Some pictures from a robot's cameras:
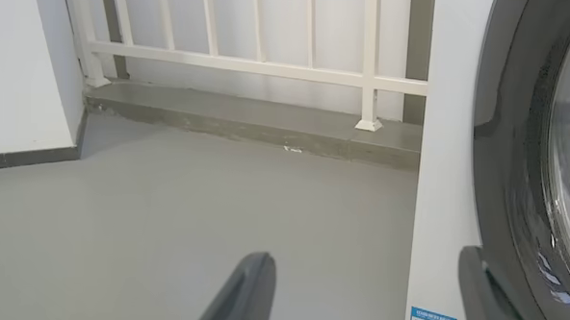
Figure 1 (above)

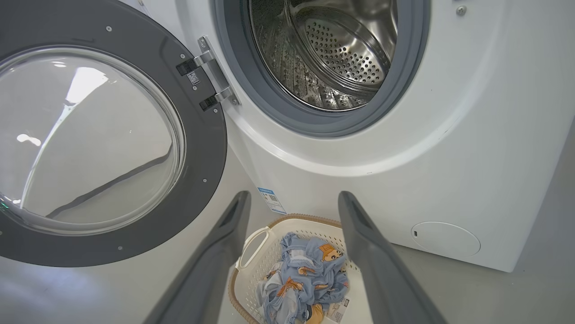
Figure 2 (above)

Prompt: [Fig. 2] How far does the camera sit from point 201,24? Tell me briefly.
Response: 37.0cm from the camera.

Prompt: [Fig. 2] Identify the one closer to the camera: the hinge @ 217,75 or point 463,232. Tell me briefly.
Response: That's point 463,232.

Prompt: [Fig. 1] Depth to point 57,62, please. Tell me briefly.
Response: Around 138.6cm.

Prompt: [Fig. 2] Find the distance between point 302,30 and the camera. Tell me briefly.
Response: 57.6cm from the camera.

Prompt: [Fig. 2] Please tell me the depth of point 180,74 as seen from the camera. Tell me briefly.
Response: Somewhere near 37.7cm.

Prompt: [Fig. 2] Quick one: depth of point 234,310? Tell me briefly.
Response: 50.2cm or so.

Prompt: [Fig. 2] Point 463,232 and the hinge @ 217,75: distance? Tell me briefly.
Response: They're about 49.7cm apart.

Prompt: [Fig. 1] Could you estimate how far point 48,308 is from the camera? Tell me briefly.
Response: It's roughly 89.4cm from the lens.

